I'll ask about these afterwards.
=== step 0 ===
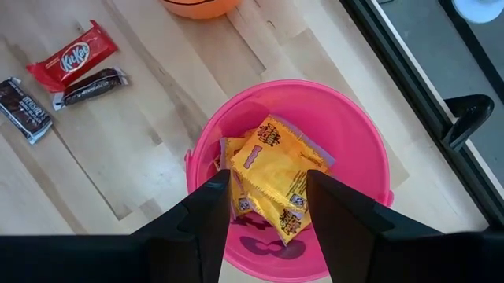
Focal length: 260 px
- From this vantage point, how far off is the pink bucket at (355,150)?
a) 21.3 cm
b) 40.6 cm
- a
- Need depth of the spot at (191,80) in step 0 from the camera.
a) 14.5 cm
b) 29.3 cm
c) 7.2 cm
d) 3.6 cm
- b
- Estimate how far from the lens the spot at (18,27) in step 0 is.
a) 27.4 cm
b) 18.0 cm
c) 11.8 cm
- a
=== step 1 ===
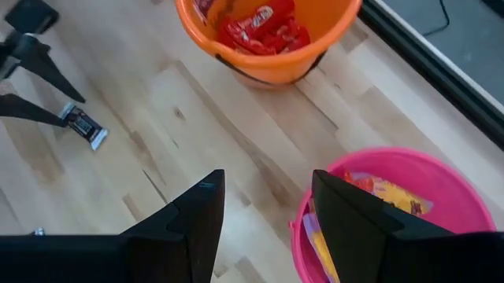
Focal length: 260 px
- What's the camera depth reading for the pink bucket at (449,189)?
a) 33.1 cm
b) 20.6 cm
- b
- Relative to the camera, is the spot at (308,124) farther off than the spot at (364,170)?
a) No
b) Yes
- b
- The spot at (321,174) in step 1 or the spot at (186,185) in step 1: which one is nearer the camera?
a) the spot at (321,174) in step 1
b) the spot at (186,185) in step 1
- a
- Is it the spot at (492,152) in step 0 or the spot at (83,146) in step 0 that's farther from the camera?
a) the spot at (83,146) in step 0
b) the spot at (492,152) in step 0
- b
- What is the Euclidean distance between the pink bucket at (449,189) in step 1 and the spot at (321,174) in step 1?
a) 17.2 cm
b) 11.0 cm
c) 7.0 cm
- a
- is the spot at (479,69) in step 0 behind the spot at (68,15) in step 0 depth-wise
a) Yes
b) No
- a
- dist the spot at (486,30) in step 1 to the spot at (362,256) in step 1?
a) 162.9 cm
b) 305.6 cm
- a
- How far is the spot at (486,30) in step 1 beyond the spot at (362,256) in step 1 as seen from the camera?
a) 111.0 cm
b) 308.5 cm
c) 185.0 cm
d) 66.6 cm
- a
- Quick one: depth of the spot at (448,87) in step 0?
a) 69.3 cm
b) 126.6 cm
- b
